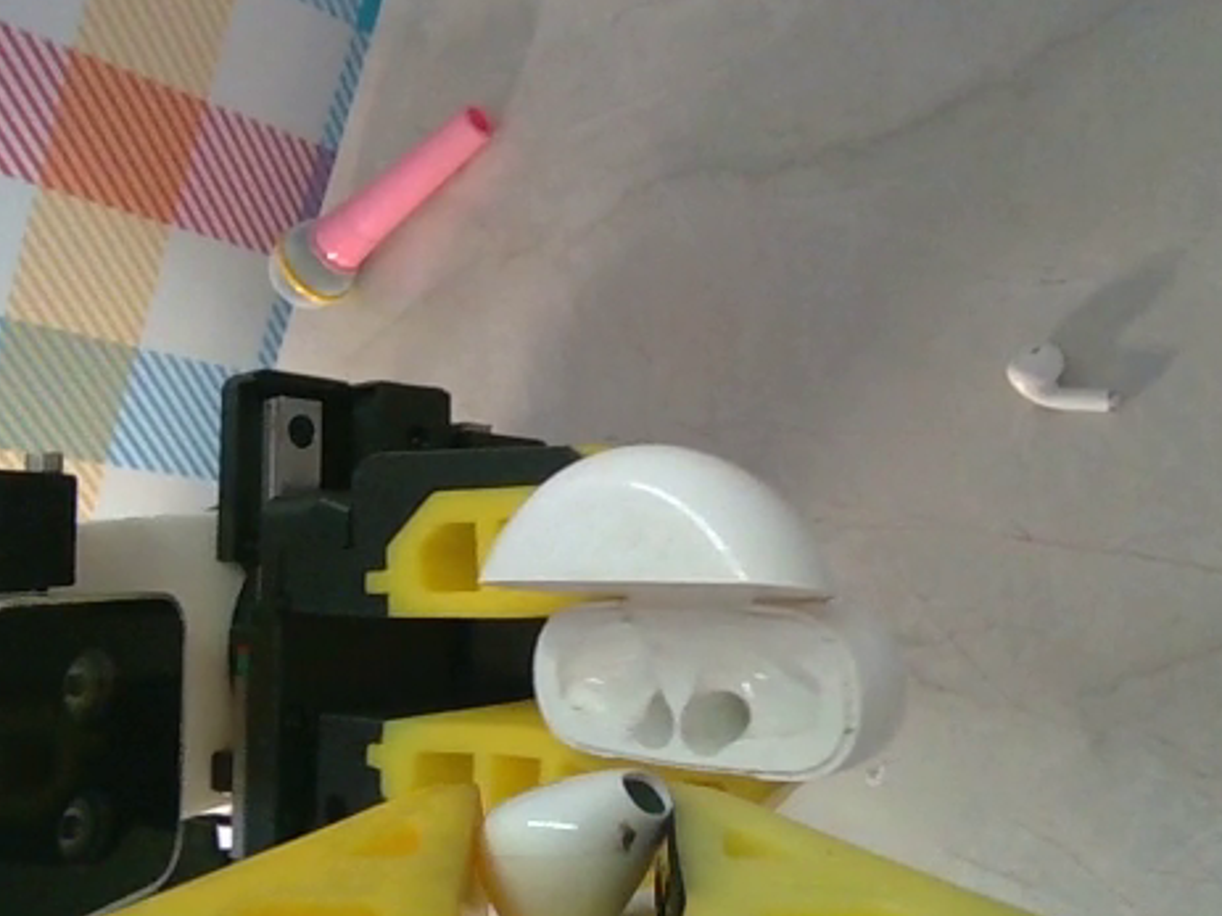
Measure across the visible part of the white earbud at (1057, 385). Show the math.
Real size ≈ 2.6 cm
Edges: (1019, 354), (1089, 411)
Size in pixels = √((1089 − 1019)² + (411 − 354)²) = 90 px
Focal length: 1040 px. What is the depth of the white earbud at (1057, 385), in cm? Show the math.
Distance from the camera = focal length × real size ÷ size in pixels = 1040 × 2.6 ÷ 90 = 30.0 cm
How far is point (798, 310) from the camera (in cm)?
39.4
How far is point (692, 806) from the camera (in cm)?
8.4
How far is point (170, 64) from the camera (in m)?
0.68
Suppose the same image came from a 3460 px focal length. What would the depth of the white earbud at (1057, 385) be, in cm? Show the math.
Distance from the camera = focal length × real size ÷ size in pixels = 3460 × 2.6 ÷ 90 = 100.0 cm
